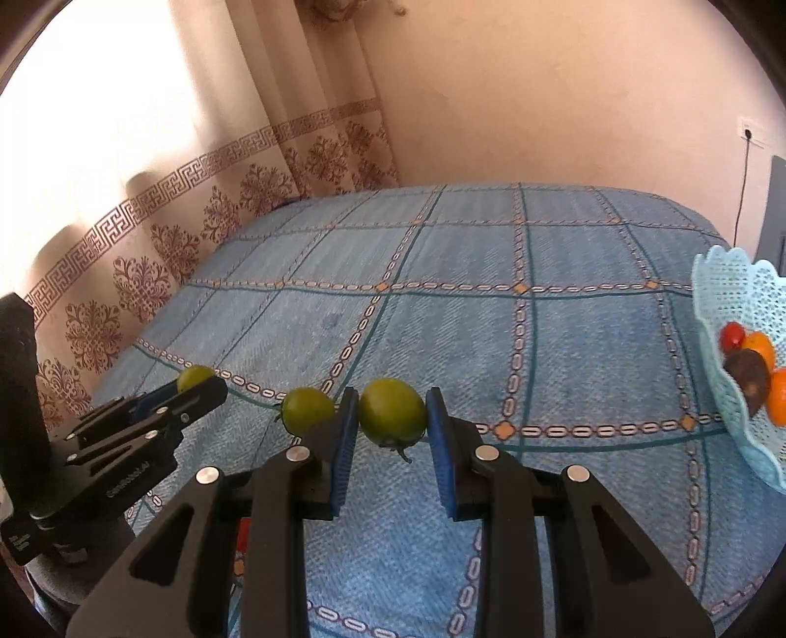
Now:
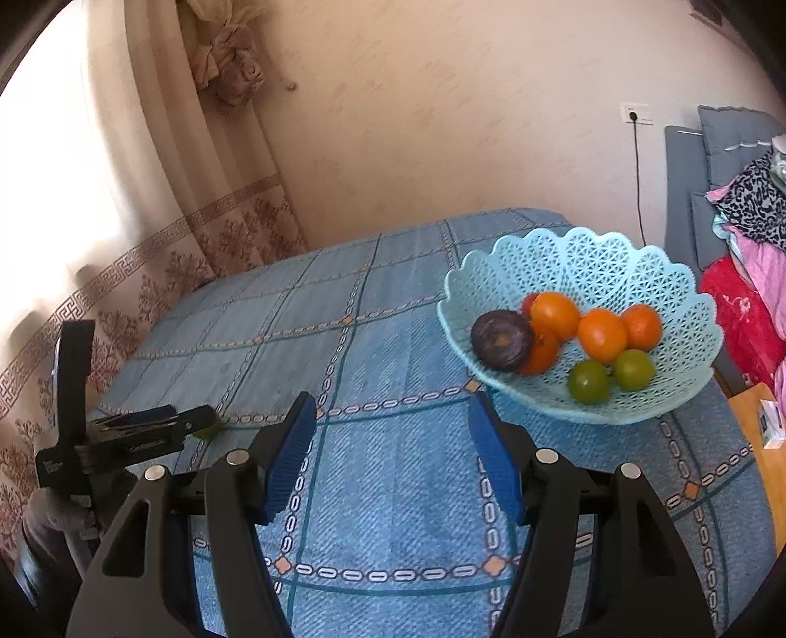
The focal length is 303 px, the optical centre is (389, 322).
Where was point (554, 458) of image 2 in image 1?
on the gripper
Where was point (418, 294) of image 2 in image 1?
[608, 276]
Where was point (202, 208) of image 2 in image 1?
[292, 120]
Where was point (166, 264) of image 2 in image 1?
[242, 177]
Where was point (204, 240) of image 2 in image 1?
[290, 155]
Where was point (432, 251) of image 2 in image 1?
[599, 223]
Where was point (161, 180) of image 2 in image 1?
[246, 83]
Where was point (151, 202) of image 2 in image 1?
[232, 107]
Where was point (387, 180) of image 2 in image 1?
[500, 127]
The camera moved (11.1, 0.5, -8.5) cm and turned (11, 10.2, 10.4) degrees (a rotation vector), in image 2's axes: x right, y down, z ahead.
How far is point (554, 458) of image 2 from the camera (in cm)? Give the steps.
Same point in image 1: it moves with the camera, so can't triangulate
Depth by eye ~ 7.1 cm
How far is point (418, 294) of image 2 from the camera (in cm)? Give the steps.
Same point in image 1: (608, 276)
Lens distortion: too large to triangulate
Depth by eye ~ 33.5 cm
